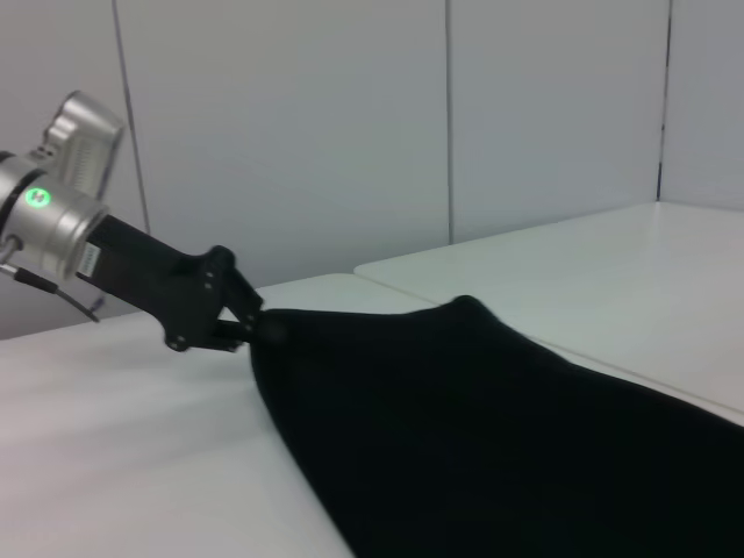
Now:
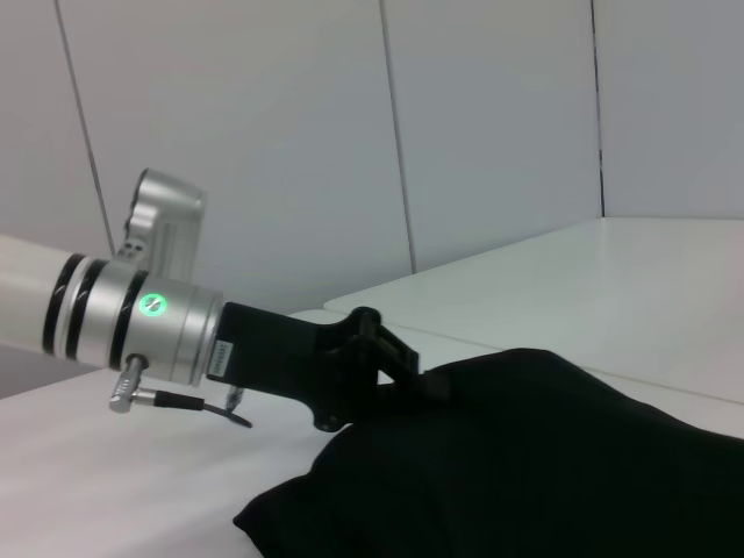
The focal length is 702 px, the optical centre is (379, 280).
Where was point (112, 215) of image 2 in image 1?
[143, 159]
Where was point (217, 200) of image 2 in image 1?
[253, 152]
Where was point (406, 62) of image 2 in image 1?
[464, 19]
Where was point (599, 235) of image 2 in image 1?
[651, 221]
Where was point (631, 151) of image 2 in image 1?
[696, 135]
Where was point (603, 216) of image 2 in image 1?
[658, 200]
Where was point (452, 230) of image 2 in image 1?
[496, 203]
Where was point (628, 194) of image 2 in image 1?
[687, 180]
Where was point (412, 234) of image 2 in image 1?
[452, 204]
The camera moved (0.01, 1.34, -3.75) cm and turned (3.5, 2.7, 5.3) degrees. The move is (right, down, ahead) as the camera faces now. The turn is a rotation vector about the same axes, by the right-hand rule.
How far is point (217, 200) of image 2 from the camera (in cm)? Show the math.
Same point in image 1: (253, 152)
Lens distortion: small
Without the rotation = (253, 152) rotated by (-3.5, -2.7, -5.3) degrees = (210, 208)
Shift in y = 208 − 200 = 8 px, too small to triangulate
Estimated depth ≈ 84.0 cm
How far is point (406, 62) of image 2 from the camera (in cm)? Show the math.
Same point in image 1: (464, 19)
Lens distortion: small
Without the rotation = (464, 19) rotated by (-3.5, -2.7, -5.3) degrees = (407, 63)
Shift in x = 407 − 406 = 1 px, too small to triangulate
Estimated depth ≈ 94.1 cm
